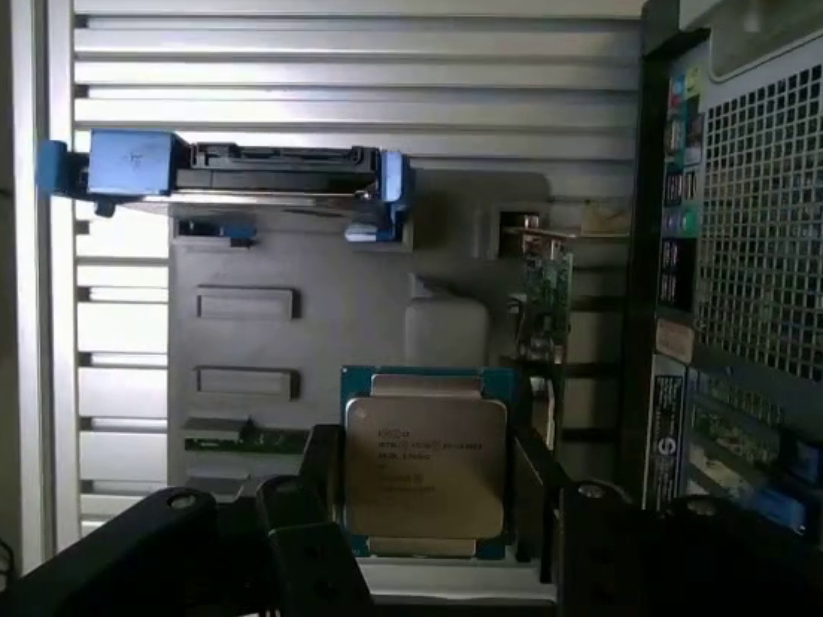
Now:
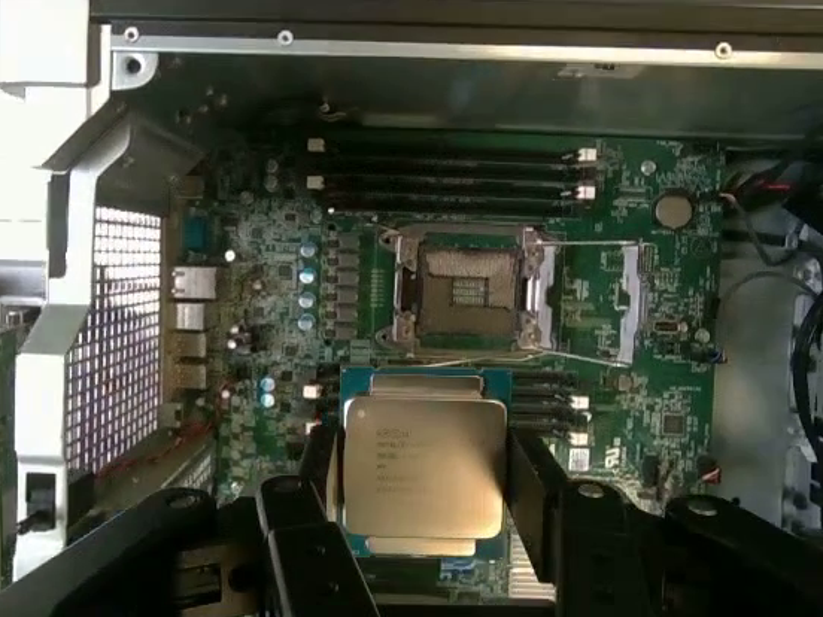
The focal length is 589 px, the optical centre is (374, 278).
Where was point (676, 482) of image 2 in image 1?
out of view
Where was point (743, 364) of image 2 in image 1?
out of view
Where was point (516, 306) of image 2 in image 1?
out of view
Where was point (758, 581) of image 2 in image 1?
on the gripper
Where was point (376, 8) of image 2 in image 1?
out of view
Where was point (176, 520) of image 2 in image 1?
on the gripper
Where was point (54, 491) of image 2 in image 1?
out of view
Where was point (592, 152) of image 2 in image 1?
out of view
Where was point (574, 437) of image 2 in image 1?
out of view
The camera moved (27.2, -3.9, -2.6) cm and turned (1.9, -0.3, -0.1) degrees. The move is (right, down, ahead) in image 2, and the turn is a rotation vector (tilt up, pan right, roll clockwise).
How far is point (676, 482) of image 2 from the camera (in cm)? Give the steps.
In image 1: out of view, so can't triangulate
Depth ≈ 33.8 cm
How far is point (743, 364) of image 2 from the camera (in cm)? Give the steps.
In image 1: out of view, so can't triangulate
Depth ≈ 34.0 cm
